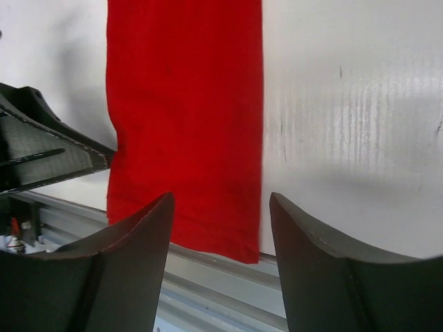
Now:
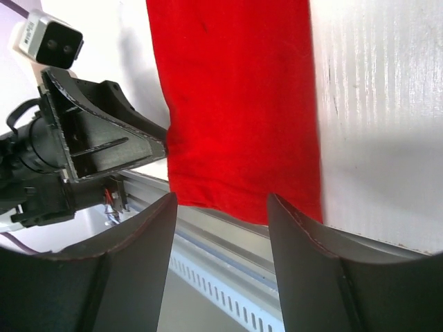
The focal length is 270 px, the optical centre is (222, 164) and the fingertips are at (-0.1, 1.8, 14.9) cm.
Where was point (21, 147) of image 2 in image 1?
out of view
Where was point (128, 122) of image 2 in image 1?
[63, 133]
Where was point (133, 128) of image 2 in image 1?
[71, 140]
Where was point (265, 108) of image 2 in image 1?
[220, 148]
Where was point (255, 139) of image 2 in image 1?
[205, 174]
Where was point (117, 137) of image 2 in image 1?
[50, 148]
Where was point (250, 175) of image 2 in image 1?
[197, 206]
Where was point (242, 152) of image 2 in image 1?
[193, 184]
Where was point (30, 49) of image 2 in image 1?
out of view
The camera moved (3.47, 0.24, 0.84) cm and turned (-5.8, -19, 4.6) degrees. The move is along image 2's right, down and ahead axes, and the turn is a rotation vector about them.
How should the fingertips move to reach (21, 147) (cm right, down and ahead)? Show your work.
In image 1: out of view, so can't triangulate
Estimated depth ≈ 26.2 cm
Right of the camera ≈ -19.8 cm
Down from the camera ≈ -1.6 cm
Offset = (right, down, depth) - fingertips = (-19.8, -1.6, 26.2) - (-0.1, 1.8, 14.9) = (-19.7, -3.4, 11.3) cm
Between the fingers? no
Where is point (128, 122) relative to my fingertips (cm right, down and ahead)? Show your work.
In image 1: (63, 133)
Lens distortion: small
Corrected for the turn = (63, 133) rotated by (5.8, 19, -4.6) degrees = (163, 118)
Parallax in x = 163 - 128 = 35 px
Pixels from centre = 163 - 222 = -59 px
Depth = (focal length · move right - pixels from centre · move ahead) / parallax = (270 · 3.47 - (-59) · 0.84) / 35 = (936.9 - (-49.56)) / 35 = 986.46 / 35 = 28.2 cm
Right of the camera = (x - centre x) · depth / focal length = (128 - 222) · 28.2 / 270 = -9.8 cm
Down from the camera = (y - centre y) · depth / focal length = (122 - 164) · 28.2 / 270 = -4.4 cm
Offset = (right, down, depth) - fingertips = (-9.8, -4.4, 28.2) - (-0.1, 1.8, 14.9) = (-9.7, -6.2, 13.3) cm
Between the fingers? no
